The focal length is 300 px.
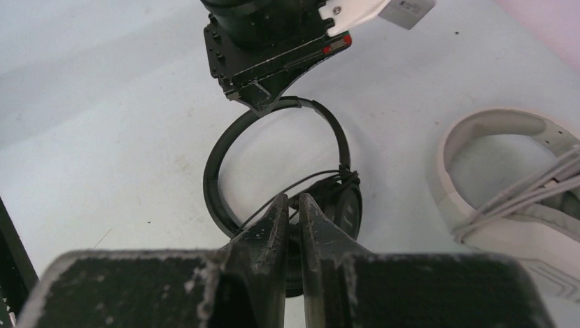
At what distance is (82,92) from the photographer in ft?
1.17

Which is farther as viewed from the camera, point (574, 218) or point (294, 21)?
point (574, 218)

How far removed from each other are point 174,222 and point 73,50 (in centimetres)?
26.0

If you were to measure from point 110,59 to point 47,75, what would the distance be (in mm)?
72

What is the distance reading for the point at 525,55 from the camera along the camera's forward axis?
438mm

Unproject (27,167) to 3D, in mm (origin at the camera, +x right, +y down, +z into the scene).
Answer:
(-278, 4, 320)

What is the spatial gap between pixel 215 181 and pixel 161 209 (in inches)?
2.46

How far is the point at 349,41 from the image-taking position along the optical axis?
20.1 centimetres

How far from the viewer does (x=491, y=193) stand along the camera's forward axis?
13.98 inches

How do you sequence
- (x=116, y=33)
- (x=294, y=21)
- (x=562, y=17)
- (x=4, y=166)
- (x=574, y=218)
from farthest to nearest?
(x=562, y=17)
(x=116, y=33)
(x=4, y=166)
(x=574, y=218)
(x=294, y=21)

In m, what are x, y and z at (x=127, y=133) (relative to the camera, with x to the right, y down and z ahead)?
(-0.184, -0.034, 0.343)

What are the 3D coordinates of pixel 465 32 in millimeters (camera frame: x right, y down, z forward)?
(264, -198, 444)

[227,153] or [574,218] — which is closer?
[574,218]

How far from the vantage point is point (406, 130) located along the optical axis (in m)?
0.38

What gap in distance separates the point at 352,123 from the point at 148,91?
0.25 m

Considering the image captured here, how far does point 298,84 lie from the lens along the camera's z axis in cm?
38.6

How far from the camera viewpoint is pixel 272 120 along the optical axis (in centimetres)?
36.5

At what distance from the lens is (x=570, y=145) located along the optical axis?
0.32 m

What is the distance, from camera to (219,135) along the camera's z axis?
1.154 feet

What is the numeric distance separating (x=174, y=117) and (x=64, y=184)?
5.23 inches

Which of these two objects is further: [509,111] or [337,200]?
[509,111]

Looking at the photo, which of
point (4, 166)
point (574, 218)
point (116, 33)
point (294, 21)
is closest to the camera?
point (294, 21)
